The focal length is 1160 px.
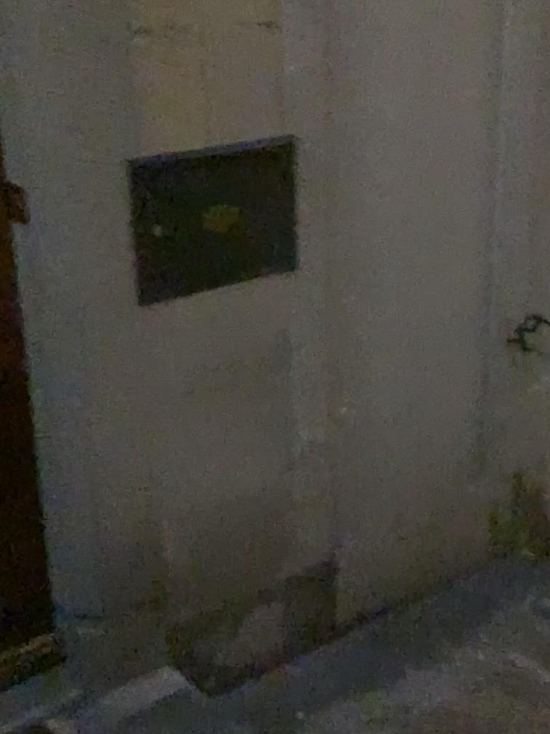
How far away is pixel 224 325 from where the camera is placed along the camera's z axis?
296 centimetres

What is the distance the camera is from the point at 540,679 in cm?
221

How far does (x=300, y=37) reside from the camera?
9.31ft

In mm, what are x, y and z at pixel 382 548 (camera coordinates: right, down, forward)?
(333, 562, 3597)

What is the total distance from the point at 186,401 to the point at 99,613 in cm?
57

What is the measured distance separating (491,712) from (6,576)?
1346 mm

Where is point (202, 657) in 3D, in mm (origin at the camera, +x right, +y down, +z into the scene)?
(-194, 790, 3208)

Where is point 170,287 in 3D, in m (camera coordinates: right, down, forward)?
(-0.25, -0.19, 2.81)

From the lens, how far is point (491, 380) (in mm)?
3663

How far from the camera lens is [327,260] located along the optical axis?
10.3 feet

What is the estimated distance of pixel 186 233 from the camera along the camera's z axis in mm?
2791

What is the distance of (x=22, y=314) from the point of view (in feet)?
9.06

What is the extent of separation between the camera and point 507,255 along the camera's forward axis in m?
3.54

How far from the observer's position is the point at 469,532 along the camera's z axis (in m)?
3.85
